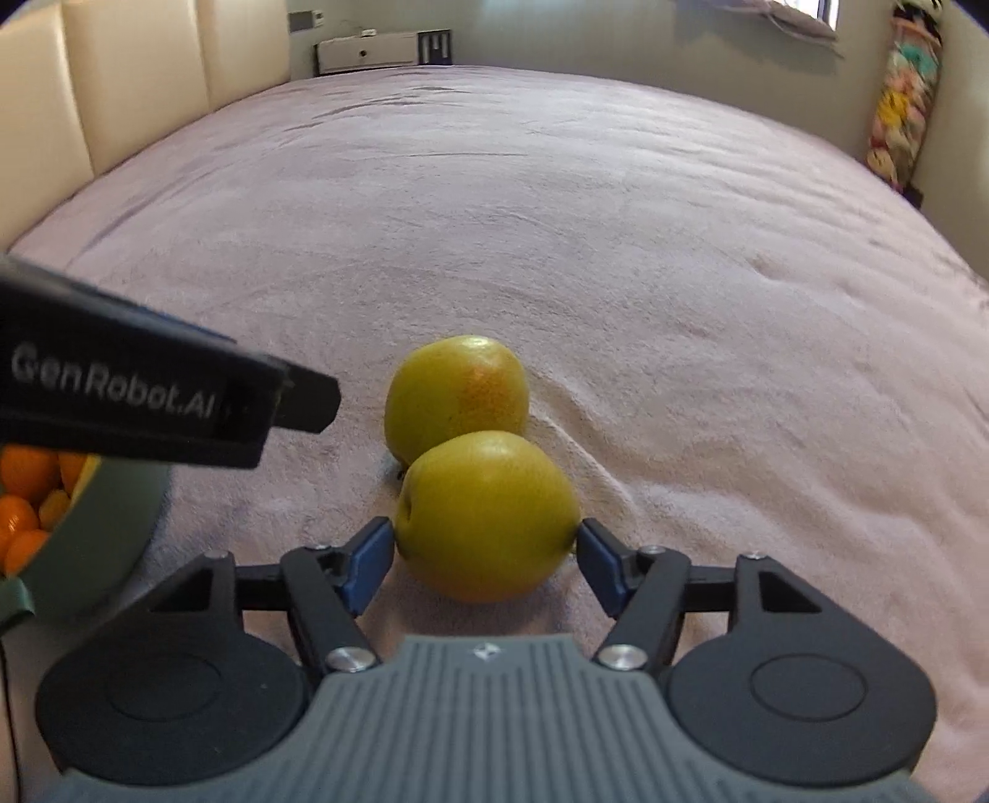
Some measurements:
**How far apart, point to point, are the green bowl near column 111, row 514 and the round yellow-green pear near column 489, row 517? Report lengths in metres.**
About 0.158 m.

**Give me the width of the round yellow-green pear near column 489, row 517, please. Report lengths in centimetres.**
5.2 cm

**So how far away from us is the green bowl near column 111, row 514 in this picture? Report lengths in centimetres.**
Maybe 14.1 cm.

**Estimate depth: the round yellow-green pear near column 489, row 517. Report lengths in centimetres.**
Close to 11.9 cm.

